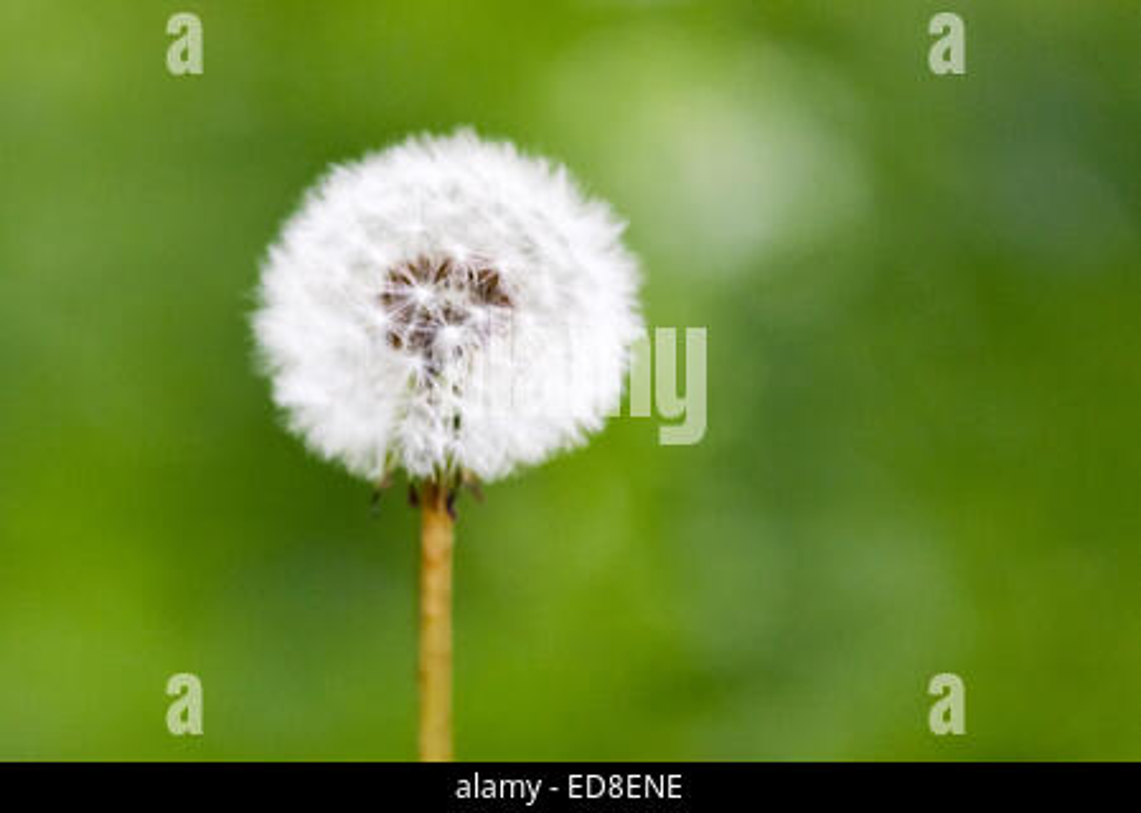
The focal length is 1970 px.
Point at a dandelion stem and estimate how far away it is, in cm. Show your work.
Position in the image: (435, 626)
Endpoints: (435, 483), (435, 760)
Size in pixels = 760 - 483 = 277 px
Actual size ≈ 3.3 cm
Distance = focal length * actual size / size in pixels = 1970 * 3.3 / 277 = 23.5 cm
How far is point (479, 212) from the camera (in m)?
0.257
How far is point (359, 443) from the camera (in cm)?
25.1
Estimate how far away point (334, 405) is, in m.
0.254
